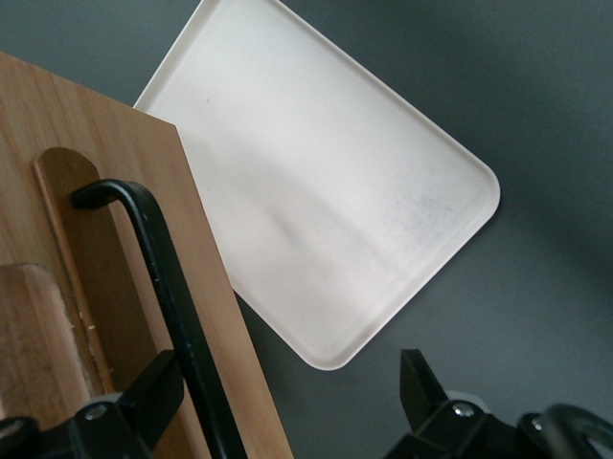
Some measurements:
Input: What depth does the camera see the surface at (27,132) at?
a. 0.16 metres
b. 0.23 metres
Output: a. 0.16 metres
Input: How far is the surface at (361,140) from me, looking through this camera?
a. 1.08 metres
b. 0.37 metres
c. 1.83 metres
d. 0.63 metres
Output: b. 0.37 metres
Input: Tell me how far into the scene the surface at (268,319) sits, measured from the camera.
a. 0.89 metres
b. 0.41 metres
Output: b. 0.41 metres
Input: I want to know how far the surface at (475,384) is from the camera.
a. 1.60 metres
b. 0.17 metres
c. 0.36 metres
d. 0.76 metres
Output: c. 0.36 metres
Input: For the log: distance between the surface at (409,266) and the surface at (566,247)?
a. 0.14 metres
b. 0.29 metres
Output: a. 0.14 metres
